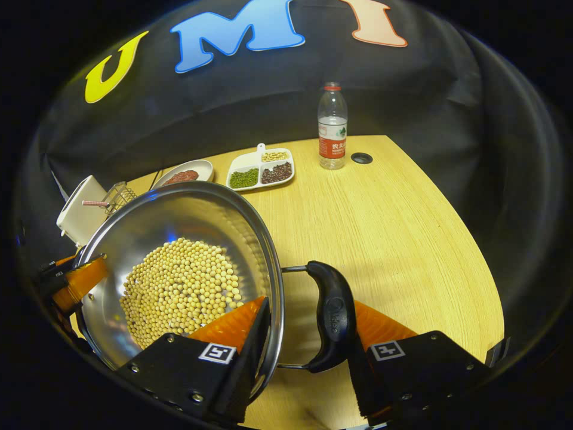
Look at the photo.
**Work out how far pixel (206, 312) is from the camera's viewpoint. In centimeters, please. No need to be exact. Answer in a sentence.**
Pixel (206, 312) sits 16 cm from the camera.

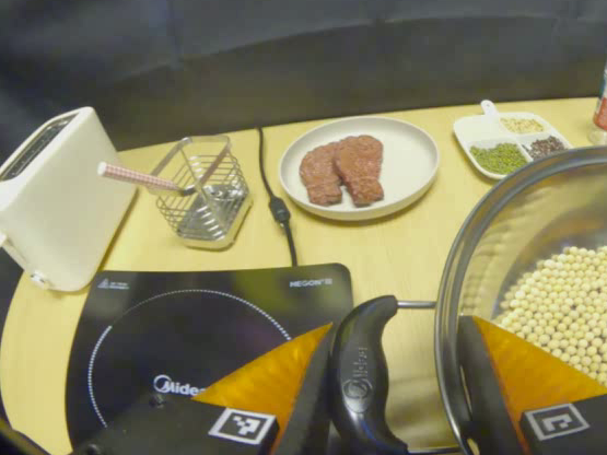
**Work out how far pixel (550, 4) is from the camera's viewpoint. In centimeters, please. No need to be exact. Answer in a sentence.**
Pixel (550, 4) sits 37 cm from the camera.

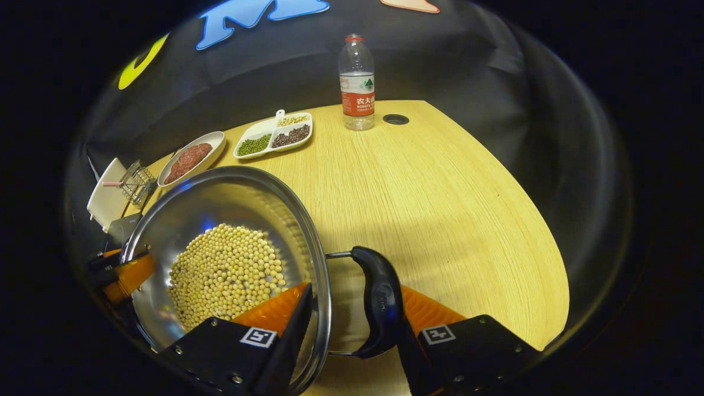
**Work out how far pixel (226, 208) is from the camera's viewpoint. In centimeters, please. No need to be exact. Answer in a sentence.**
Pixel (226, 208) sits 20 cm from the camera.

